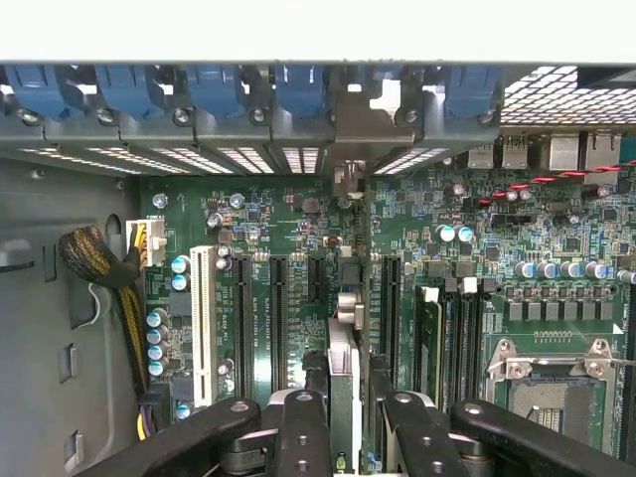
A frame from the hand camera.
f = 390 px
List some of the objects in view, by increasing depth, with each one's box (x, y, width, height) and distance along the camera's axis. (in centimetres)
1. black braided cable bundle: [60, 226, 89, 171], 14.7 cm
2. green motherboard: [141, 165, 495, 290], 22.1 cm

